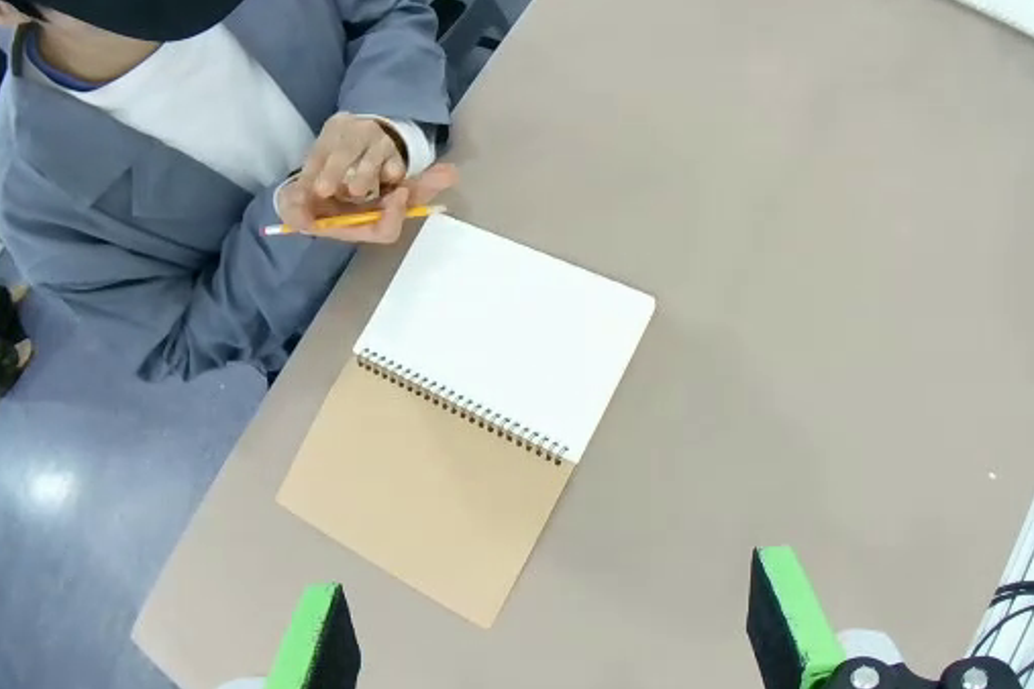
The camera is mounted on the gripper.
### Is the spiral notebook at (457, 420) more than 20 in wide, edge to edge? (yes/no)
no

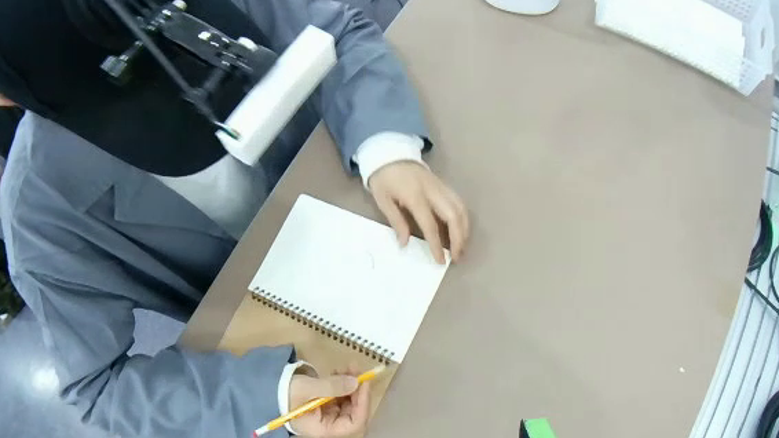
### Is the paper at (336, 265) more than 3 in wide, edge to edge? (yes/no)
yes

